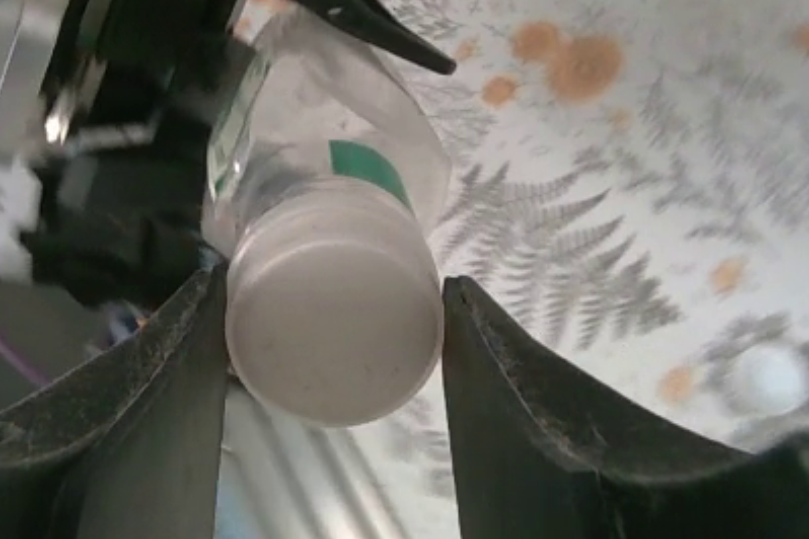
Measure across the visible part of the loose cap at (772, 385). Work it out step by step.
Real size ≈ 3.2 cm
Endpoints: (772, 345), (772, 416)
Size in the image = 416 - 345 = 71 px
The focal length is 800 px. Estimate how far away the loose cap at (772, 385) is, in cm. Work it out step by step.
Distance = focal length * real size / size in the image = 800 * 3.2 / 71 = 36.1 cm
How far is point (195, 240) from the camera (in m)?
0.589
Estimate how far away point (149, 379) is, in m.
0.092
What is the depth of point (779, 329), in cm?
36.6
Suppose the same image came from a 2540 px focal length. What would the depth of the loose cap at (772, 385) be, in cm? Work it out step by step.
Distance = focal length * real size / size in the image = 2540 * 3.2 / 71 = 114.5 cm
